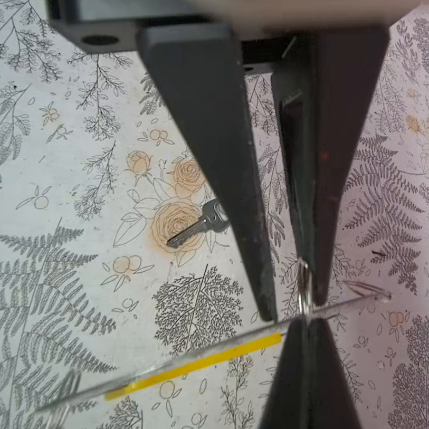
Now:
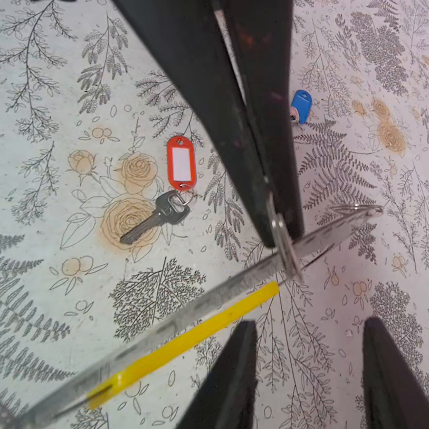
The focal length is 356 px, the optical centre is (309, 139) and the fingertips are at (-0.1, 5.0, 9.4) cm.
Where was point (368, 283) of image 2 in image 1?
[406, 314]
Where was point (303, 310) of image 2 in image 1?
[336, 334]
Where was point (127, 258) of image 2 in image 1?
[172, 261]
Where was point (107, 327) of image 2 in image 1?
[149, 328]
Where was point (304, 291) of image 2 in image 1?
[338, 315]
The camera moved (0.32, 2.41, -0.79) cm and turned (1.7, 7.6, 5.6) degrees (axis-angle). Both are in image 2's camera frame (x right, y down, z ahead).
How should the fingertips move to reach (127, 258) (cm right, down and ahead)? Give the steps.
Match in image 1: (172, 261)
Lens distortion: small
Without the rotation = (172, 261) rotated by (-1.7, -7.6, -5.6) degrees = (127, 297)
Shift in y = 297 − 258 = 39 px
Pixels from centre = 297 − 139 = 158 px
Depth = (focal length × move down − pixels from centre × move ahead) ÷ shift = (356 × 2.41 − 158 × (-0.79)) ÷ 39 = (857.96 − (-124.82)) ÷ 39 = 982.78 ÷ 39 = 25.2 cm
Right of the camera ≈ -12.9 cm
Down from the camera ≈ 7.9 cm
From the fingertips = (right, down, depth) − fingertips = (-12.9, 7.9, 25.2) − (-0.1, 5.0, 9.4) = (-12.8, 2.9, 15.8) cm
Between the fingers? no
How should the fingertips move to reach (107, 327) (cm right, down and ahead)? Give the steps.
Match in image 1: (149, 328)
Lens distortion: small
Without the rotation = (149, 328) rotated by (-1.7, -7.6, -5.6) degrees = (107, 374)
Shift in y = 374 − 327 = 47 px
Pixels from centre = 374 − 139 = 235 px
Depth = (focal length × move down − pixels from centre × move ahead) ÷ shift = (356 × 2.41 − 235 × (-0.79)) ÷ 47 = (857.96 − (-185.65)) ÷ 47 = 1043.61 ÷ 47 = 22.2 cm
Right of the camera ≈ -12.7 cm
Down from the camera ≈ 11.0 cm
From the fingertips = (right, down, depth) − fingertips = (-12.7, 11.0, 22.2) − (-0.1, 5.0, 9.4) = (-12.6, 6.0, 12.8) cm
Between the fingers? no
